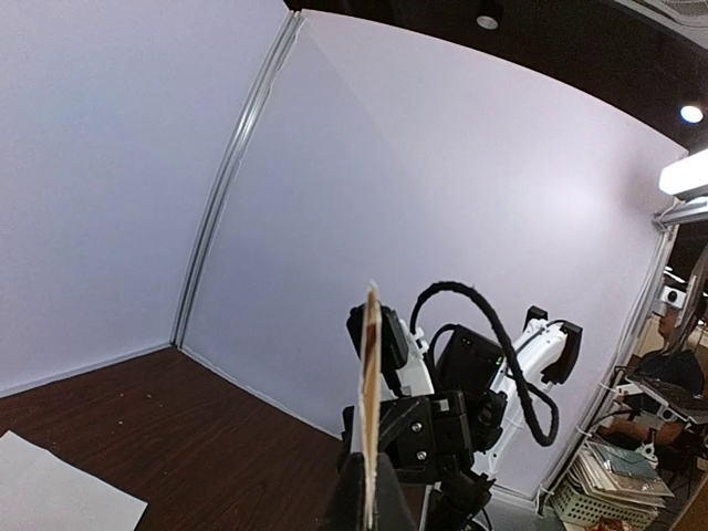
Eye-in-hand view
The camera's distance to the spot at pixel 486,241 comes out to 29.7 inches.
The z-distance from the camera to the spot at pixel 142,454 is 19.0 inches.
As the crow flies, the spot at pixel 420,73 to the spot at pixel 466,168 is 10.0 inches.
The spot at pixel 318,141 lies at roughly 32.8 inches from the camera.
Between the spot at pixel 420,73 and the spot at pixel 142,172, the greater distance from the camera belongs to the spot at pixel 420,73.
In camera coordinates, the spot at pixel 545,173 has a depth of 28.2 inches.
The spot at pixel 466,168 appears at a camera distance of 29.8 inches.
